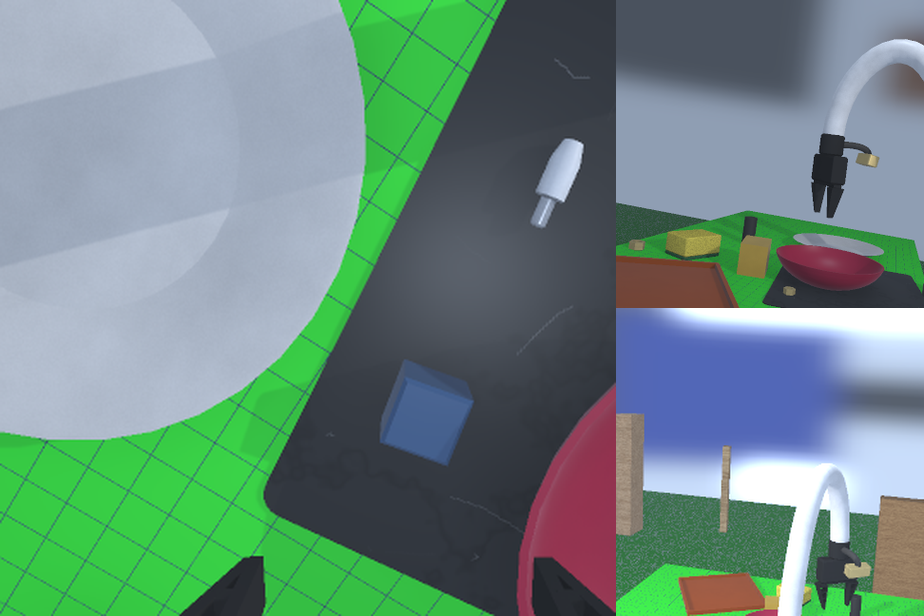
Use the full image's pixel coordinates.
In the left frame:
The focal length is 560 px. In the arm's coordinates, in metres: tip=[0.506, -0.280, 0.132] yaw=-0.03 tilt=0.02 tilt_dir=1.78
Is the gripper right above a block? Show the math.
Block: pixel (425, 412)
Where the gripper would land: (398, 442)
Error right in the picture: about 0.009 m
Error up in the picture: about 0.010 m
Picture right, in the arm's axes = (cos(yaw), sin(yaw)) = (cos(-0.03), sin(-0.03)) = (1.000, -0.030)
Picture up, in the arm's axes = (-sin(yaw), cos(yaw)) = (0.030, 1.000)
Move = error right * picture right + error up * picture up = 0.009 * (1.000, -0.030) + 0.010 * (0.030, 1.000) = (0.009, 0.010) m
New position = tip + move = (0.506, -0.280) + (0.009, 0.010) = (0.515, -0.270) m
Distance to move = sqrt(0.009^2 + 0.010^2) = 0.013 m
Lined up (within 0.02 m)? 0.013 < 0.02, so yes
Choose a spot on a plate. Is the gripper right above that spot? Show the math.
Plate: pixel (91, 201)
Where the gripper would land: (398, 442)
Error right in the picture: about -0.113 m
Error up in the picture: about 0.084 m
Picture right, in the arm's axes = (cos(yaw), sin(yaw)) = (cos(-0.03), sin(-0.03)) = (1.000, -0.030)
Picture up, in the arm's axes = (-sin(yaw), cos(yaw)) = (0.030, 1.000)
Move = error right * picture right + error up * picture up = -0.113 * (1.000, -0.030) + 0.084 * (0.030, 1.000) = (-0.110, 0.087) m
New position = tip + move = (0.506, -0.280) + (-0.110, 0.087) = (0.396, -0.193) m
Distance to move = sqrt((-0.110)^2 + 0.087^2) = 0.140 m
Lined up (within 0.02 m)? 0.140 >= 0.02, so no
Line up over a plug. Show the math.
Plug: pixel (556, 178)
Where the gripper would land: (398, 442)
Error right in the picture: about 0.054 m
Error up in the picture: about 0.090 m
Picture right, in the arm's axes = (cos(yaw), sin(yaw)) = (cos(-0.03), sin(-0.03)) = (1.000, -0.030)
Picture up, in the arm's axes = (-sin(yaw), cos(yaw)) = (0.030, 1.000)
Move = error right * picture right + error up * picture up = 0.054 * (1.000, -0.030) + 0.090 * (0.030, 1.000) = (0.057, 0.088) m
New position = tip + move = (0.506, -0.280) + (0.057, 0.088) = (0.563, -0.192) m
Distance to move = sqrt(0.057^2 + 0.088^2) = 0.105 m
Lined up to begin with (within 0.02 m)? 0.105 >= 0.02, so no
